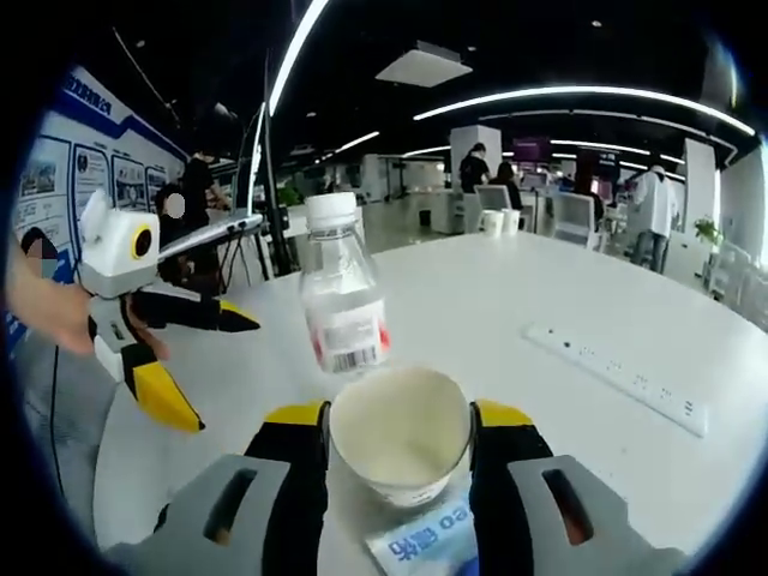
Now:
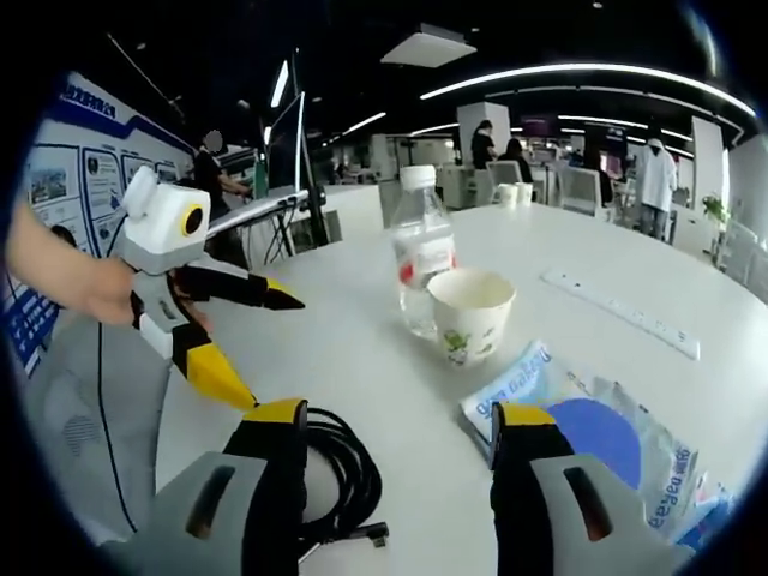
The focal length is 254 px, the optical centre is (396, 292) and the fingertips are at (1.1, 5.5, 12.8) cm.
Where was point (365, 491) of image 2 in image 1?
out of view
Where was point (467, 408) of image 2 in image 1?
[375, 547]
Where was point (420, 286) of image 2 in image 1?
[332, 369]
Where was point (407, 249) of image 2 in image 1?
[314, 319]
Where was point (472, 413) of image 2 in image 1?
[381, 550]
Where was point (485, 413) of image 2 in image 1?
[400, 553]
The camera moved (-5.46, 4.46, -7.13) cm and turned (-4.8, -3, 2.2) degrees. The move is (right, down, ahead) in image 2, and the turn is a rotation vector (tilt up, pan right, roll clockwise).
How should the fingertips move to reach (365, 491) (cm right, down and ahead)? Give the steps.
Match in image 1: out of view, so can't triangulate
Estimated depth ≈ 12.7 cm
Right of the camera ≈ -2.1 cm
Down from the camera ≈ 13.0 cm
From the fingertips = (right, down, depth) - fingertips = (-2.1, 13.0, 12.7) - (1.1, 5.5, 12.8) = (-3.2, 7.5, -0.1) cm
Between the fingers? no
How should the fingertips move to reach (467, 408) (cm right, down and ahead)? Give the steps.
Match in image 1: (375, 547)
Lens distortion: too large to triangulate
Estimated depth ≈ 16.9 cm
Right of the camera ≈ 5.2 cm
Down from the camera ≈ 8.6 cm
From the fingertips = (right, down, depth) - fingertips = (5.2, 8.6, 16.9) - (1.1, 5.5, 12.8) = (4.1, 3.1, 4.1) cm
Between the fingers? no
